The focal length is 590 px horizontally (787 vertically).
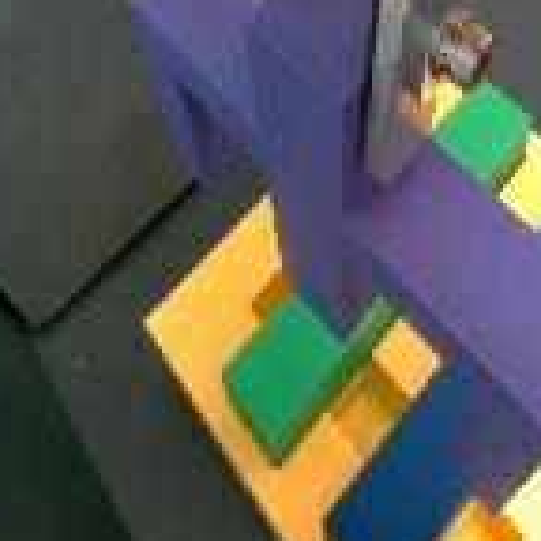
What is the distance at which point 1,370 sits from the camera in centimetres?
34.7

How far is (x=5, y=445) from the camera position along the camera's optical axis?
303mm

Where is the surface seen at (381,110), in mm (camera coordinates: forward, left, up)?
(122, -24, 25)

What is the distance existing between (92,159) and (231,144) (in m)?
0.195

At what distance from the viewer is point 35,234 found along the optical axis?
0.390m

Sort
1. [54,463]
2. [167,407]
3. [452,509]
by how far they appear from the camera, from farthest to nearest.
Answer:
[167,407] → [54,463] → [452,509]

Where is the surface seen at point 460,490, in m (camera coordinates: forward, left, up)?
(0.250, -0.080, -0.069)

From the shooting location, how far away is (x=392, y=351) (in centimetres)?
30.6

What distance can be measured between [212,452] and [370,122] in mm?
257

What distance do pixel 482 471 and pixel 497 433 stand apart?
0.090ft

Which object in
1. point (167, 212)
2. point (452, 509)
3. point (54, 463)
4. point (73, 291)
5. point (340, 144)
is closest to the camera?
point (340, 144)

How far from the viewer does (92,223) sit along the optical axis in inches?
15.84

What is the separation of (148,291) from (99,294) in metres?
0.034

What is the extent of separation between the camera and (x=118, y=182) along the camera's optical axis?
1.333 feet

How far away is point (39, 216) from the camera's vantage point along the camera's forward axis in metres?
0.389

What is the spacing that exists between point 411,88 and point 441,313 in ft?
0.144

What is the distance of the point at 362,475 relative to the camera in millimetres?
258

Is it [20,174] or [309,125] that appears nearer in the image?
[309,125]

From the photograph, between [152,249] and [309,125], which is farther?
[152,249]

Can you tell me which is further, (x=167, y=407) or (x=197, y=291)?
(x=167, y=407)

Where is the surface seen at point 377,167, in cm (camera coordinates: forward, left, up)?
(13.4, -2.5, 1.8)

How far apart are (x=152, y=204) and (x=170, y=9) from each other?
0.242 meters

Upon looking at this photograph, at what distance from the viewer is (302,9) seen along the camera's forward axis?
131mm
